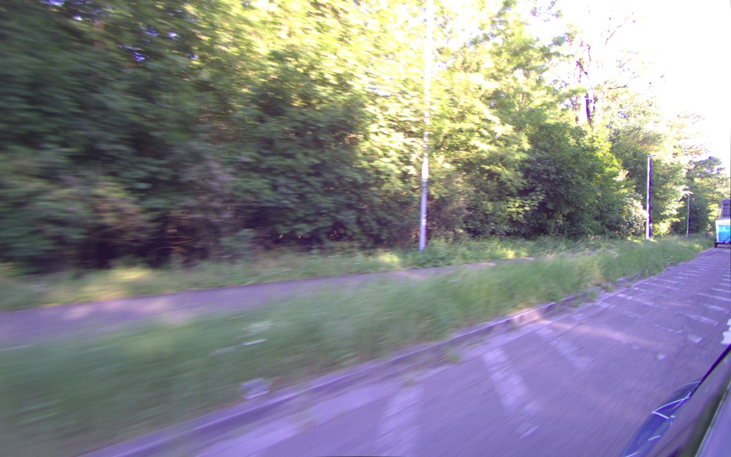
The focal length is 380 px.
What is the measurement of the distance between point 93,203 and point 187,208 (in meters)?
1.98

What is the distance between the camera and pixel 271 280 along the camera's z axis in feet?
26.2

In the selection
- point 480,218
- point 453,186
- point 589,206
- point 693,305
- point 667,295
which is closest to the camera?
point 693,305

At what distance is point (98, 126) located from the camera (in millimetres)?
7134

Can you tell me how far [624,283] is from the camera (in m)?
10.5

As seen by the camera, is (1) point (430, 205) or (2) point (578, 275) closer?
(2) point (578, 275)

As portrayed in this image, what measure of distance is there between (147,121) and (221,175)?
222 cm

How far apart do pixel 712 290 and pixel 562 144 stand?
1009 cm

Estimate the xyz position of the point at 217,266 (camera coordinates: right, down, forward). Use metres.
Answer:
(-3.09, 0.88, 8.13)

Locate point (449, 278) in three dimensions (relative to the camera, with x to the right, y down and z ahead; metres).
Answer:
(1.55, 0.92, 6.64)

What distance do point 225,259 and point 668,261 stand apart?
18.2m

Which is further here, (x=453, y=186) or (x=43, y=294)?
(x=453, y=186)

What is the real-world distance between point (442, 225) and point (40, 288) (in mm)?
12562

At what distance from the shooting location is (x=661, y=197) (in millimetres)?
44712

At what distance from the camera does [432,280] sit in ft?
22.6

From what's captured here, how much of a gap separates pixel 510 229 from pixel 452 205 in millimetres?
5120

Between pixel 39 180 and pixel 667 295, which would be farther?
pixel 667 295

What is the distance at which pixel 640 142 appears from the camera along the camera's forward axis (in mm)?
44401

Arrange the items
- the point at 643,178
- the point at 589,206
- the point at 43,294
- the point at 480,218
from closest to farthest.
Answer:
the point at 43,294, the point at 480,218, the point at 589,206, the point at 643,178

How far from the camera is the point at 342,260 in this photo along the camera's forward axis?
9.83m

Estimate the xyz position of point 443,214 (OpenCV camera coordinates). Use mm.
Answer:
(3223, -368, 14750)

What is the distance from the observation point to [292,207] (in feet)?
31.9

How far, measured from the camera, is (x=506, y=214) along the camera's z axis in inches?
697
